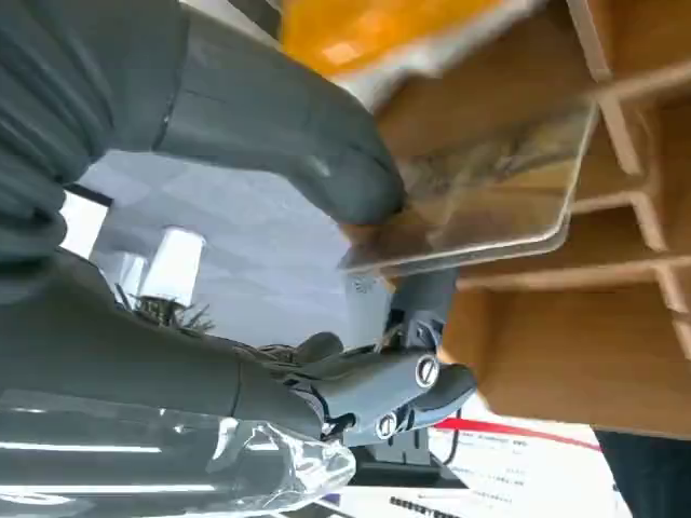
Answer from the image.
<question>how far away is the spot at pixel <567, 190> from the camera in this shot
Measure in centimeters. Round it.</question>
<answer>9cm</answer>
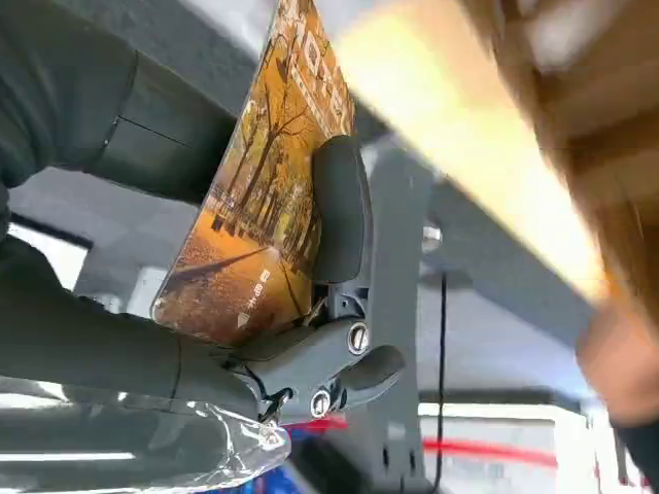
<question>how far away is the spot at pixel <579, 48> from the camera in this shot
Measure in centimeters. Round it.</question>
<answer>13cm</answer>
